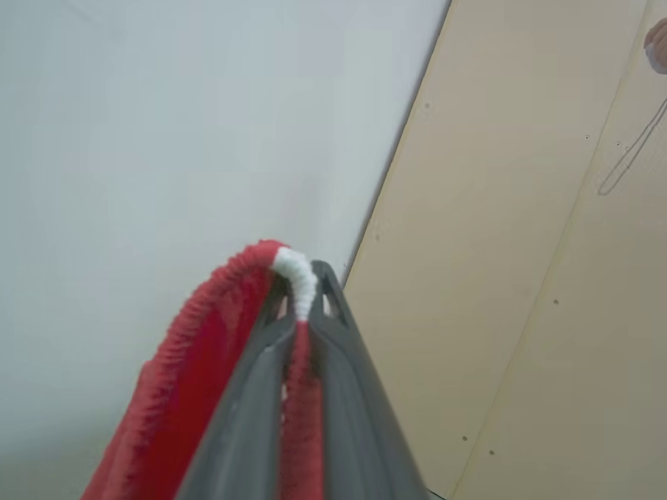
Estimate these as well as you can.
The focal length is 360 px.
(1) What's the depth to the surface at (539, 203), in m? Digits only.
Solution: 0.671
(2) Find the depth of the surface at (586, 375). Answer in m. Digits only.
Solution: 0.610
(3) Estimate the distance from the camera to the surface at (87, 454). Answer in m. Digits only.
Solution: 0.391
